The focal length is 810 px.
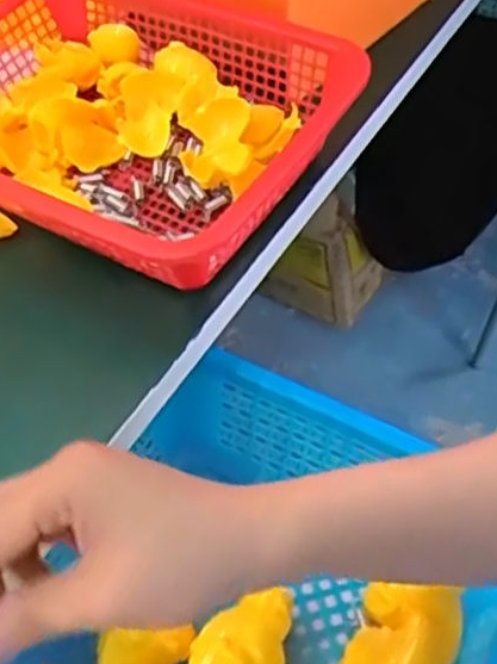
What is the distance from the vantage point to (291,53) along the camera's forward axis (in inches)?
21.29

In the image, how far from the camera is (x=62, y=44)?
0.61 m

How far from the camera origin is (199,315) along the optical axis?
0.50m

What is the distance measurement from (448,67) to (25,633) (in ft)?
2.79

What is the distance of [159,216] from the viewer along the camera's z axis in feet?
1.74

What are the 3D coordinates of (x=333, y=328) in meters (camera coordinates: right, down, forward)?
(0.149, -0.007, 1.435)

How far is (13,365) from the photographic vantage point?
47.0 centimetres

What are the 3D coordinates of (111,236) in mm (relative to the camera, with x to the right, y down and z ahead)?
(-73, -51, 428)

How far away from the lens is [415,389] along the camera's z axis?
1.34 meters

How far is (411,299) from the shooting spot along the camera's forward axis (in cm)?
148.7

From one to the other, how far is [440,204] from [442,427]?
0.35 m

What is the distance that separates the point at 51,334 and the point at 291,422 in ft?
0.52

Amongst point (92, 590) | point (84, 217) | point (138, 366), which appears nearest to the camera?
point (92, 590)

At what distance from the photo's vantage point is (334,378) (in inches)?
54.13

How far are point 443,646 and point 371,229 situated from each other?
87.9 cm

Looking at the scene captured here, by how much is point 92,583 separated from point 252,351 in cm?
113.4

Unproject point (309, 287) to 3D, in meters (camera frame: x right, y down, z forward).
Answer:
(0.102, -0.075, 1.360)

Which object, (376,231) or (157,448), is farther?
(376,231)

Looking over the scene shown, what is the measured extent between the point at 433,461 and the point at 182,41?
388mm

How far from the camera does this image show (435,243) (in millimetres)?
1221

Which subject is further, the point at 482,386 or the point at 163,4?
the point at 482,386

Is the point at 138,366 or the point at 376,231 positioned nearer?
the point at 138,366

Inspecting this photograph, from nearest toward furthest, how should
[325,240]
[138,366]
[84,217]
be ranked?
1. [84,217]
2. [138,366]
3. [325,240]
